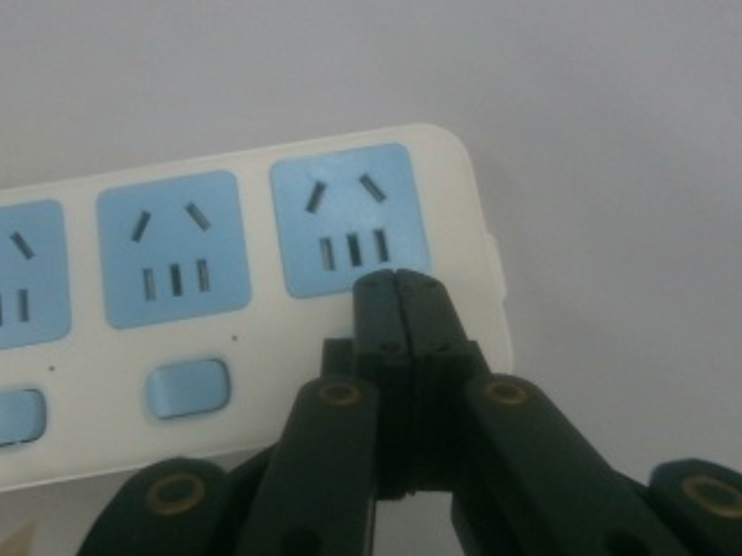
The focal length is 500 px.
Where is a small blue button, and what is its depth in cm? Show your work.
Position in the image: (188, 388)
Opposite edges: (146, 395), (228, 383)
Size in the image = √((228 − 146)² + (395 − 383)²) = 83 px
Physical size ≈ 1.8 cm
Distance from the camera = focal length × physical size / size in the image = 500 × 1.8 / 83 = 10.8 cm
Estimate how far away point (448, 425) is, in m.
0.081
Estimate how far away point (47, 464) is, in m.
0.110
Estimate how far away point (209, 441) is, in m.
0.111
